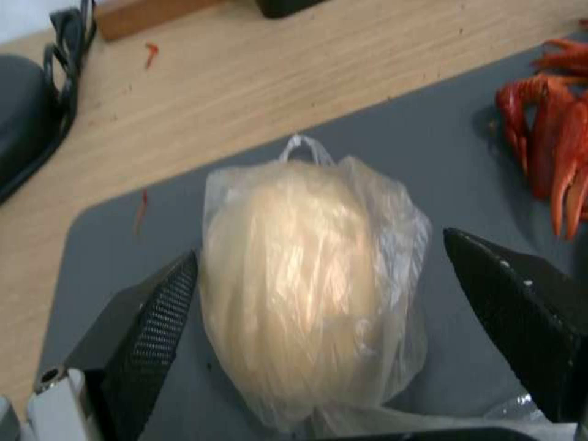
Length of the straight line joining pixel (109, 267) and pixel (156, 151) in cm? Leave out the unit. -> 7.5
distance from camera to pixel (134, 143) in cm? Leave out the unit. -> 23.2
Kindly provide the distance between pixel (212, 401) and pixel (134, 143). I need it in cm. Leave out the unit. -> 16.8
Report the depth value at pixel (212, 401). I need it in cm. Leave out the unit. -> 14.0
pixel (482, 297) or pixel (77, 315) nearer to camera -> pixel (482, 297)
distance camera pixel (109, 267)
I need it in cm. Leave out the unit. -> 18.2
distance from camera to pixel (387, 135) in cm? Leave out the unit. -> 19.7
Pixel (156, 151) is how far from the camera in cm? Leave out the unit. -> 22.4
